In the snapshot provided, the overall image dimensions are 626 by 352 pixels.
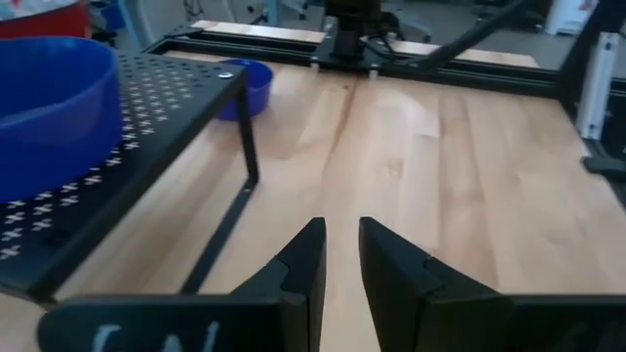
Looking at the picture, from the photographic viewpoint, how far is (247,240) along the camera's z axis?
314 millimetres

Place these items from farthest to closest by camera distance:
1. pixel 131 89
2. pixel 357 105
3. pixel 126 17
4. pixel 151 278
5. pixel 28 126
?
pixel 126 17, pixel 357 105, pixel 151 278, pixel 131 89, pixel 28 126

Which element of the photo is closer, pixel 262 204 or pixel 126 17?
pixel 262 204

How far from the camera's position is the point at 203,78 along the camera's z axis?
0.264 meters

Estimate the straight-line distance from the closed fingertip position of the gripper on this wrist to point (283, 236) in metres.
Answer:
0.217

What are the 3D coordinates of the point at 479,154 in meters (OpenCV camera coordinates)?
(0.220, -0.034, 0.422)

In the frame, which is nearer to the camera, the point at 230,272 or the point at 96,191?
the point at 96,191

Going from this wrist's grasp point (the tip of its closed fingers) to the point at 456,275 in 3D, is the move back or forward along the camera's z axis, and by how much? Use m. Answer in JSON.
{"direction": "back", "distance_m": 0.045}

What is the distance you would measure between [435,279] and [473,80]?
0.587 meters

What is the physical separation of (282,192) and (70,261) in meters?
0.233

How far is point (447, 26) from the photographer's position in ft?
10.288

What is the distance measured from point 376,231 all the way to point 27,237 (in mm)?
161

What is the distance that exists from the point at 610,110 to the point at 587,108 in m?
0.099

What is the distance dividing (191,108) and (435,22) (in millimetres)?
3633

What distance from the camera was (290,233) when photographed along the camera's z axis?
32.1cm

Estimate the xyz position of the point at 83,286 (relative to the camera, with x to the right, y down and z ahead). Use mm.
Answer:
(-203, 94, 274)

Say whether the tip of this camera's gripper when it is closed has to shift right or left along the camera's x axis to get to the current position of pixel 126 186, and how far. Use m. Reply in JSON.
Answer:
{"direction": "left", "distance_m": 0.113}

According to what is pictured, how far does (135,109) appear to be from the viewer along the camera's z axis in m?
0.228

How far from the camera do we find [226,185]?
37.0 centimetres

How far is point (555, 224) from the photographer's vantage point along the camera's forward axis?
13.25 inches

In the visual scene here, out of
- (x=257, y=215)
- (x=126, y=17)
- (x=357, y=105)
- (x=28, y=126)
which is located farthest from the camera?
(x=126, y=17)

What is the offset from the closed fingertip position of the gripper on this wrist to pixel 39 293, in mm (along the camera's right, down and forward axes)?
(-126, 29, 22)

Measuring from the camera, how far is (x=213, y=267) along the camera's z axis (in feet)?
0.955

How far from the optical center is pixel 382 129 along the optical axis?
46.0 cm

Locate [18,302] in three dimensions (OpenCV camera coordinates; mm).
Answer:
(-248, 103, 262)

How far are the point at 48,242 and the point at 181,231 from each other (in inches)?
7.03

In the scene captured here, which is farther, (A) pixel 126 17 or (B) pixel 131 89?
(A) pixel 126 17
